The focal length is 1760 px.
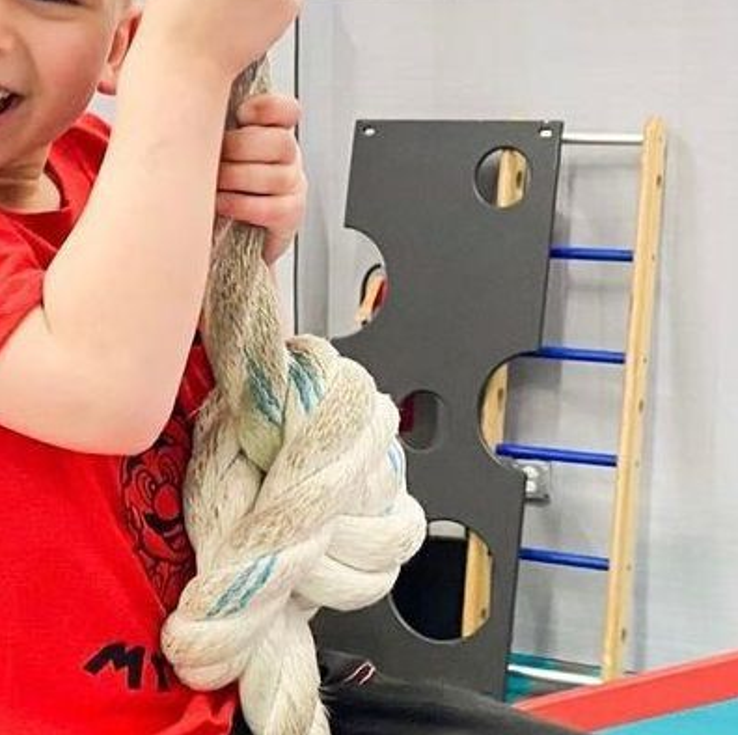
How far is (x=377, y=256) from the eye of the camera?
14.4 feet

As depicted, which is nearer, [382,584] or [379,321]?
[382,584]

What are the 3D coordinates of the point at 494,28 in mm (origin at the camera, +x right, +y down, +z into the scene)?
(295, -799, 4172)

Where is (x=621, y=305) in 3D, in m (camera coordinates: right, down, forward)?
(0.58, -0.14, 4.10)

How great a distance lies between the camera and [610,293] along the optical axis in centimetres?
411

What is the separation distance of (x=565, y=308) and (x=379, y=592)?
2.99 m

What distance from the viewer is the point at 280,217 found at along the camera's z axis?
44.7 inches

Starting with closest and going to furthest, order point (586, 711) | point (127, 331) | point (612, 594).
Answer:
point (127, 331)
point (586, 711)
point (612, 594)

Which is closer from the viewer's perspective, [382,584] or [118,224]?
[118,224]

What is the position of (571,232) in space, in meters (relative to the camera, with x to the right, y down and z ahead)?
(0.47, -0.32, 4.15)

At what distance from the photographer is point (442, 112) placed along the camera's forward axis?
4261 millimetres

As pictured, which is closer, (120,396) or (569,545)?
(120,396)

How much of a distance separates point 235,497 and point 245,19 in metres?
0.32

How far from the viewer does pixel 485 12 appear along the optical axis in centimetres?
418

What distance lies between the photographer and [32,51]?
1.09m

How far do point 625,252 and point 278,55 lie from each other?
0.99 meters

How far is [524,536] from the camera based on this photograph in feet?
14.1

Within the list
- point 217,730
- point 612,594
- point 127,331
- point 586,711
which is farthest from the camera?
point 612,594

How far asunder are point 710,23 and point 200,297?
10.3 ft

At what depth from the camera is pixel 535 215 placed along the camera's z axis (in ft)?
13.0

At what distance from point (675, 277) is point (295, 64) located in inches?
41.7

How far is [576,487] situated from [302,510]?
3.09m

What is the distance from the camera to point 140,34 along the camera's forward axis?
1059mm
